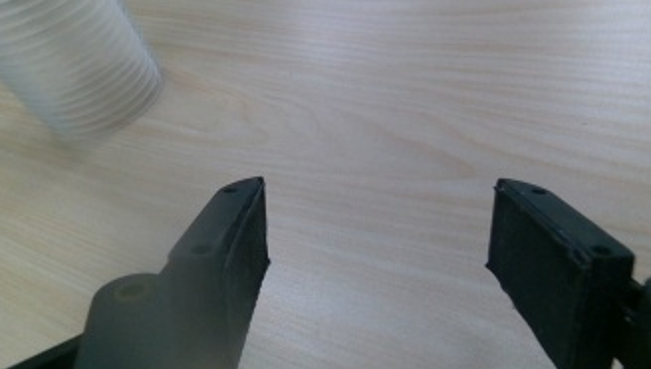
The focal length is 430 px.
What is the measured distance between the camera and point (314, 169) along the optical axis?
0.618 ft

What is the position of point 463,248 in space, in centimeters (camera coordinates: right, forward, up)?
(4.9, 15.2, -2.3)

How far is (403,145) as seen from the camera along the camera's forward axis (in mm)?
186

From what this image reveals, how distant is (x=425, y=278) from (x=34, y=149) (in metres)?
0.215

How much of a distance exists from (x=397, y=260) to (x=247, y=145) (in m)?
0.092

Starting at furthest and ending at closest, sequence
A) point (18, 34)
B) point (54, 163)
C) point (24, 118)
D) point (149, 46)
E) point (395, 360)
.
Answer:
1. point (149, 46)
2. point (24, 118)
3. point (54, 163)
4. point (18, 34)
5. point (395, 360)

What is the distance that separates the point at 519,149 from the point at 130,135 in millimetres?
188

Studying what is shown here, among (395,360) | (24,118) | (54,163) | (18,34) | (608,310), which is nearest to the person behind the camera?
(608,310)

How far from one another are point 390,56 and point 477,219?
0.350 ft

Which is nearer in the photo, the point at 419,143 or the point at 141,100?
the point at 419,143

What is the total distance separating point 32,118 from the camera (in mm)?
253

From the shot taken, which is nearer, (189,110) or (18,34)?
(18,34)

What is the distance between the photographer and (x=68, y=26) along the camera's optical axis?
193 millimetres

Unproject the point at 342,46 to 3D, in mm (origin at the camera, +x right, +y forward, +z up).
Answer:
(10, 238, 76)

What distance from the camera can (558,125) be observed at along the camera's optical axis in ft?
0.581

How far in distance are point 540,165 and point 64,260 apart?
0.200 meters

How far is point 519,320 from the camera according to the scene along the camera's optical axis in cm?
13.4

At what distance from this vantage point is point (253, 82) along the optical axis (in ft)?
0.767

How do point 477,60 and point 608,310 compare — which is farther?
point 477,60

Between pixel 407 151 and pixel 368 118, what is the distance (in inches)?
1.12

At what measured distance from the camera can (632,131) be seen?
6.62 inches

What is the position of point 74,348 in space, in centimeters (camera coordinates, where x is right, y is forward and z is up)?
(-3.8, 6.7, -2.5)

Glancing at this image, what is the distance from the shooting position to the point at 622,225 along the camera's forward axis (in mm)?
146
